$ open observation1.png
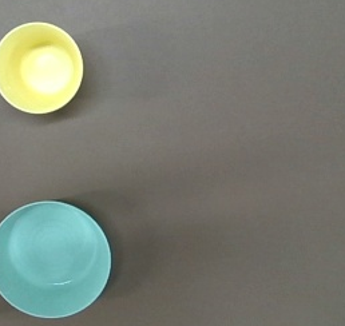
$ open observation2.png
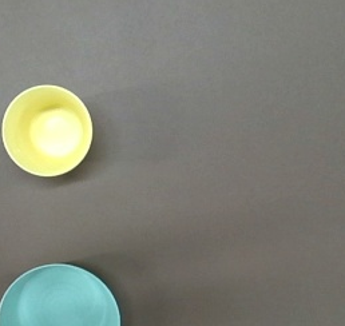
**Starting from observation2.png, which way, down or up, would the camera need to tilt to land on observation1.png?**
down

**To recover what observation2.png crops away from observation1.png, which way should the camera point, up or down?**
down

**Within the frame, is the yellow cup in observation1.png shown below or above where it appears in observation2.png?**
above

